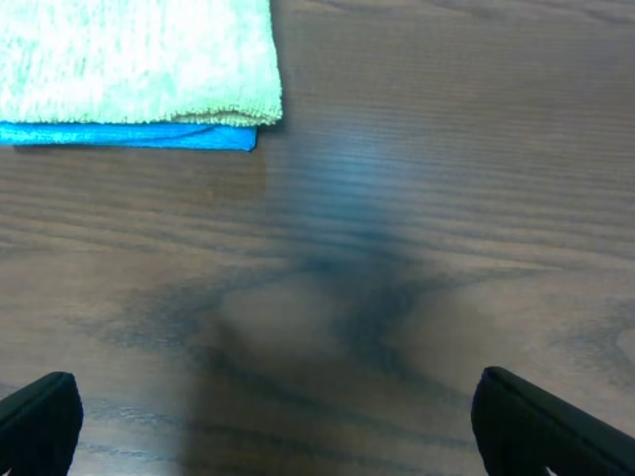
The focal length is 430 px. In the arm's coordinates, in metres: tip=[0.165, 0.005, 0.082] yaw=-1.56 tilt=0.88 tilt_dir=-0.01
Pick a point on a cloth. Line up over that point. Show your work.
Cloth: at (105, 61)
Going straight down, the gripper lands at: (259, 411)
Offset right in the image ≈ -0.078 m
Offset up in the image ≈ 0.154 m
Image right, in the arm's axes = (cos(yaw), sin(yaw)) = (cos(-1.56), sin(-1.56)) = (0.011, -1.000)
Image up, in the arm's axes = (-sin(yaw), cos(yaw)) = (1.000, 0.011)
Move = offset right × image right + offset up × image up = -0.078 × (0.011, -1.000) + 0.154 × (1.000, 0.011) = (0.153, 0.080) m
New position = tip + move = (0.165, 0.005) + (0.153, 0.080) = (0.318, 0.085) m
Distance to move = √(0.153² + 0.080²) = 0.173 m
Lined up before the move (within 0.02 m)? 0.173 ≥ 0.02, so no
